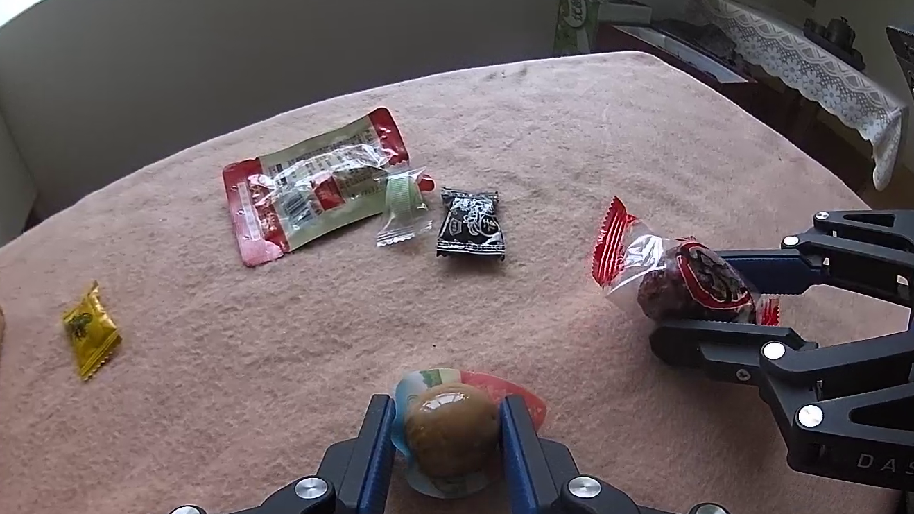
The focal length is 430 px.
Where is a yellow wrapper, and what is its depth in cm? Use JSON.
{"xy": [91, 332], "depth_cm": 14.2}
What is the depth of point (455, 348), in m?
0.151
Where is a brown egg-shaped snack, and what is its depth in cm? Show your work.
Position in the image: (453, 432)
Edge pixels: (448, 383), (456, 477)
Span in the image = sqrt((456 - 448)^2 + (477 - 383)^2) = 94 px
Real span: about 2.5 cm
Distance = focal length * real span / span in the image = 430 * 2.5 / 94 = 11.4 cm
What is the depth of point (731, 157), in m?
0.257
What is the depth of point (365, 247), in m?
0.185
